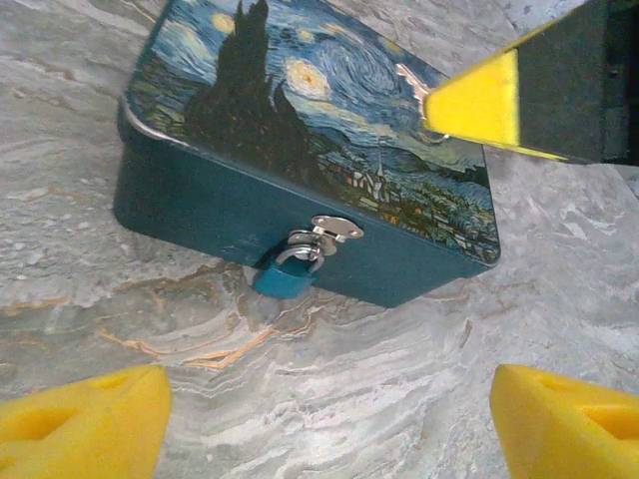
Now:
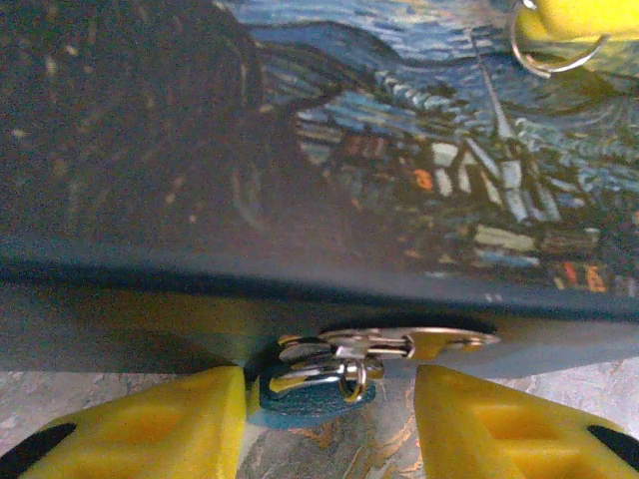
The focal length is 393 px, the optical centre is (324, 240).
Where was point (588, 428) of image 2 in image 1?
on the gripper
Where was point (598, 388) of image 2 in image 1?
[435, 319]
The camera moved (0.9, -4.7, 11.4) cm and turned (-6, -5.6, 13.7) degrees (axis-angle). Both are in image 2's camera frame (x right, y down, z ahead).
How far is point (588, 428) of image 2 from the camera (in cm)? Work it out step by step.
In image 1: it moves with the camera, so can't triangulate
Estimated depth ≈ 6.2 cm
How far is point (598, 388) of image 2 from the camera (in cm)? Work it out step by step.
In image 1: (435, 319)
Lens distortion: small
Corrected for the turn = (435, 319) rotated by (6, 5.6, -13.7) degrees = (487, 246)
Disparity in y = 246 − 388 = -142 px
Pixels from centre = 246 − 240 = 6 px
Depth = (focal length × move down − pixels from centre × move ahead) / disparity = (393 × (-4.7) − 6 × 11.4) / (-142) = (-1847.1 − 68.4) / (-142) = -1915.5 / (-142) = 13.5 cm
